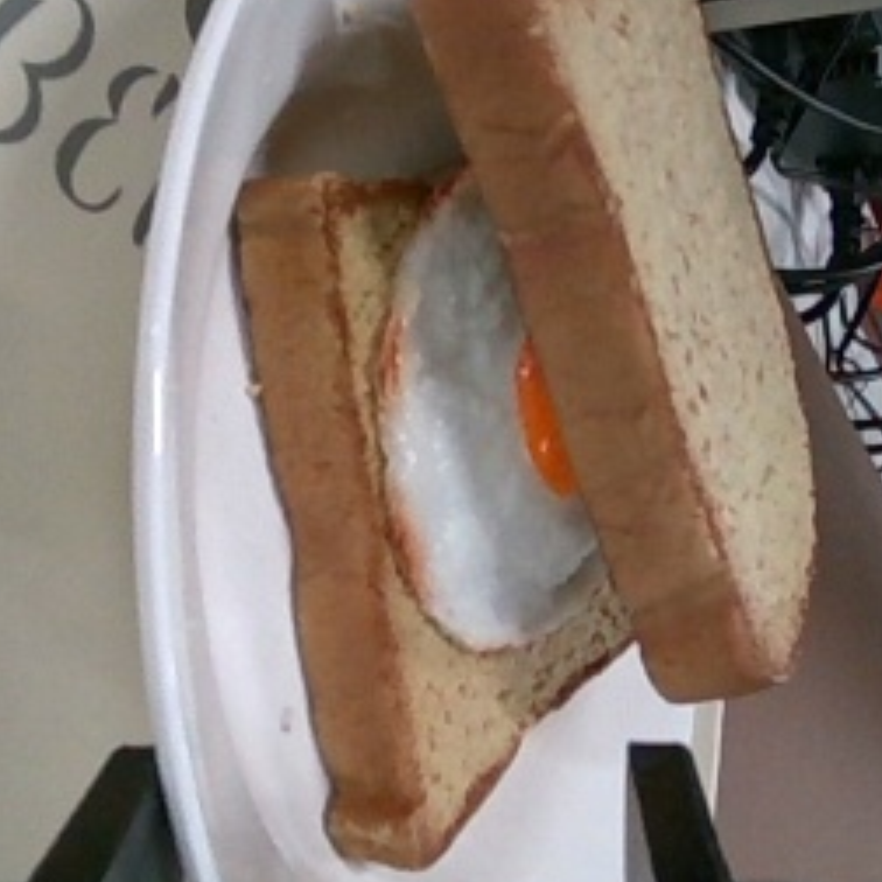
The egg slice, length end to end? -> 6.7 cm
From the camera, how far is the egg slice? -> 21.4 cm
